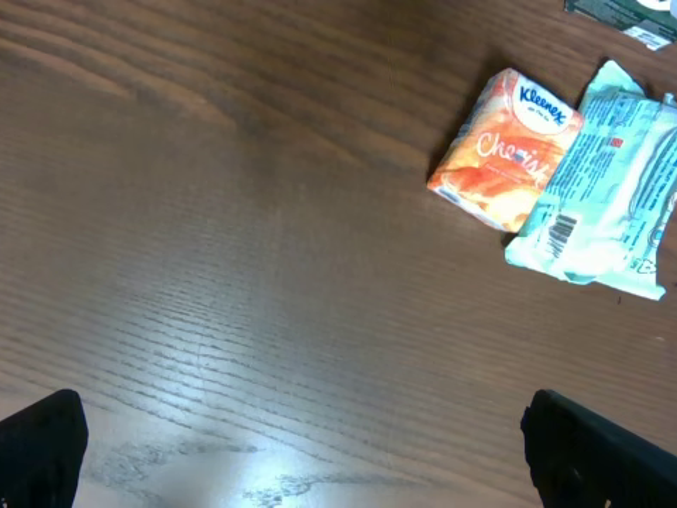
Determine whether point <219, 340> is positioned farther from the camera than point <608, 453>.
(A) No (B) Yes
(B) Yes
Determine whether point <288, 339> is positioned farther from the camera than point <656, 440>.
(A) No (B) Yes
(A) No
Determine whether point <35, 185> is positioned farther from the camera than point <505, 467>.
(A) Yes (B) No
(B) No
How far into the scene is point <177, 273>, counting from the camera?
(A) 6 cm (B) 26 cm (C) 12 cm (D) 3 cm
(B) 26 cm
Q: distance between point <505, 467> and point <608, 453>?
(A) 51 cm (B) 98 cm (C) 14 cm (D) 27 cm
(D) 27 cm
